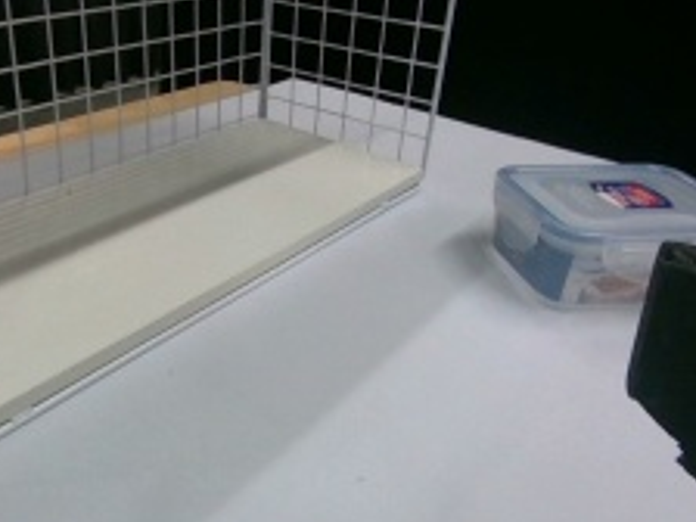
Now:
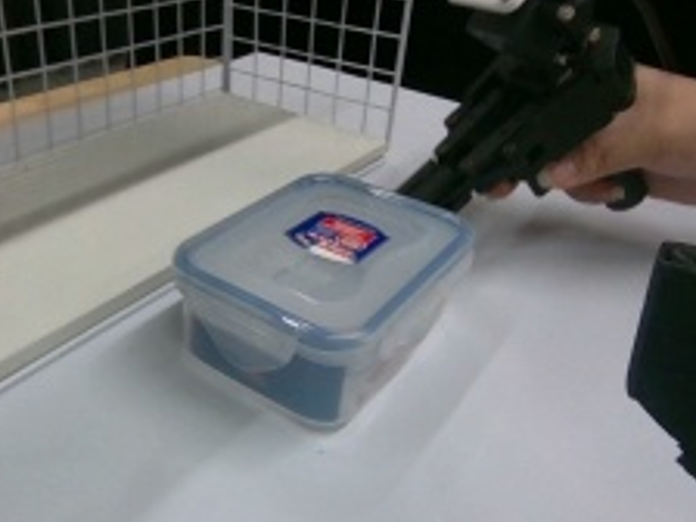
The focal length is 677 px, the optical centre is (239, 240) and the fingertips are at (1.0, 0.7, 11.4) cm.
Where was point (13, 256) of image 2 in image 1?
[55, 278]
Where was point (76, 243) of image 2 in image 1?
[116, 266]
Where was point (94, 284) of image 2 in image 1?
[135, 307]
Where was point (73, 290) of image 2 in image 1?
[114, 313]
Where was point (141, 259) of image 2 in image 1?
[179, 283]
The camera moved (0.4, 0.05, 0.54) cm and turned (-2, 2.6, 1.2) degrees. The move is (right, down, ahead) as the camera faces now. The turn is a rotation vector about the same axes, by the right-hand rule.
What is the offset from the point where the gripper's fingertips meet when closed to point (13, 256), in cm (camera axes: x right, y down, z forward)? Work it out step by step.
In image 1: (55, 278)
Lens distortion: small
Corrected for the turn = (55, 278) rotated by (2, -2.6, -1.2) degrees = (22, 259)
Parallax in x = 22 - 13 = 9 px, too small to triangulate
Depth ≈ 33.6 cm
Right of the camera = (x - centre x) · depth / focal length = (13 - 239) · 33.6 / 677 = -11.2 cm
Down from the camera = (y - centre y) · depth / focal length = (256 - 240) · 33.6 / 677 = 0.8 cm
Offset = (right, down, depth) - fingertips = (-11.2, 0.8, 33.6) - (1.0, 0.7, 11.4) = (-12.2, 0.1, 22.2) cm
Between the fingers? no
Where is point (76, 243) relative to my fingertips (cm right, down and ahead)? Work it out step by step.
In image 1: (116, 266)
Lens distortion: small
Corrected for the turn = (116, 266) rotated by (2, -2.6, -1.2) degrees = (84, 245)
Parallax in x = 84 - 76 = 8 px, too small to triangulate
Depth ≈ 34.8 cm
Right of the camera = (x - centre x) · depth / focal length = (76 - 239) · 34.8 / 677 = -8.4 cm
Down from the camera = (y - centre y) · depth / focal length = (243 - 240) · 34.8 / 677 = 0.2 cm
Offset = (right, down, depth) - fingertips = (-8.4, 0.2, 34.8) - (1.0, 0.7, 11.4) = (-9.4, -0.5, 23.4) cm
Between the fingers? no
